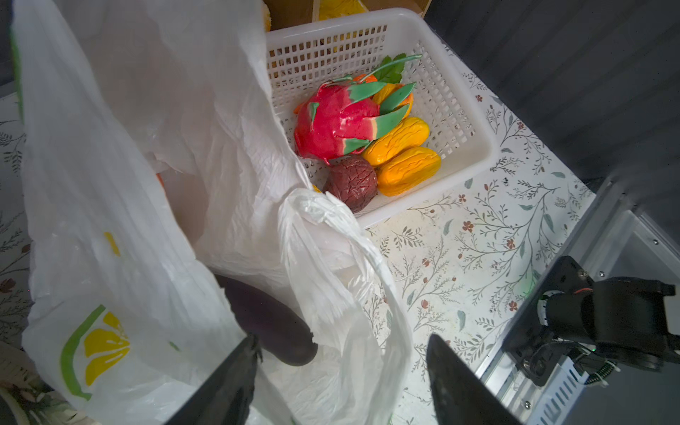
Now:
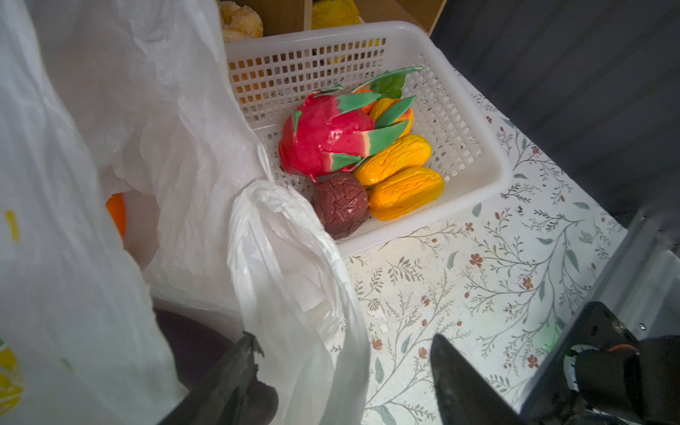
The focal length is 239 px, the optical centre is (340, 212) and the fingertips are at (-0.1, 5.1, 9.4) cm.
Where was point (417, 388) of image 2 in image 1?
[420, 331]
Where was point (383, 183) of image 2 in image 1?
[389, 163]
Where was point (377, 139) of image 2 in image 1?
[383, 124]
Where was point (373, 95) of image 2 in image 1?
[379, 84]
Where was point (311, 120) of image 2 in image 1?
[325, 109]
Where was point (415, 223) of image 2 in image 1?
[417, 198]
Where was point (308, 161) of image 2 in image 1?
[323, 146]
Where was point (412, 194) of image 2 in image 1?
[414, 172]
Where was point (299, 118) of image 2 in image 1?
[316, 109]
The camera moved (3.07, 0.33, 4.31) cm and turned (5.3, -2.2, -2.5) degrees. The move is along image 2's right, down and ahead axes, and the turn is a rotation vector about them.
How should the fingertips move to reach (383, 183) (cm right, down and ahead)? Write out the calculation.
Match in image 1: (389, 163)
Lens distortion: small
With the camera's turn undone = (389, 163) rotated by (-5.3, 2.2, 2.5) degrees = (399, 188)
Shift in x = 399 − 383 = 16 px
Pixels from centre = 399 − 340 = 59 px
Depth = (focal length × move right − pixels from centre × move ahead) / shift = (239 × 3.07 − 59 × 4.31) / 16 = (733.73 − 254.29) / 16 = 479.44 / 16 = 30.0 cm
Right of the camera ≈ 5.5 cm
Down from the camera ≈ -3.5 cm
From the fingertips = (right, down, depth) − fingertips = (5.5, -3.5, 30.0) − (-0.1, 5.1, 9.4) = (5.6, -8.6, 20.6) cm
Would closing now pinch that exact spot? no
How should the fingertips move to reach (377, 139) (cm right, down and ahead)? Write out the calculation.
Match in image 1: (383, 124)
Lens distortion: small
With the camera's turn undone = (383, 124) rotated by (-5.3, 2.2, 2.5) degrees = (394, 150)
Shift in x = 394 − 377 = 17 px
Pixels from centre = 394 − 340 = 54 px
Depth = (focal length × move right − pixels from centre × move ahead) / shift = (239 × 3.07 − 54 × 4.31) / 17 = (733.73 − 232.74) / 17 = 500.99 / 17 = 29.5 cm
Right of the camera ≈ 4.6 cm
Down from the camera ≈ -8.5 cm
From the fingertips = (right, down, depth) − fingertips = (4.6, -8.5, 29.5) − (-0.1, 5.1, 9.4) = (4.7, -13.6, 20.1) cm
Would closing now pinch that exact spot? no
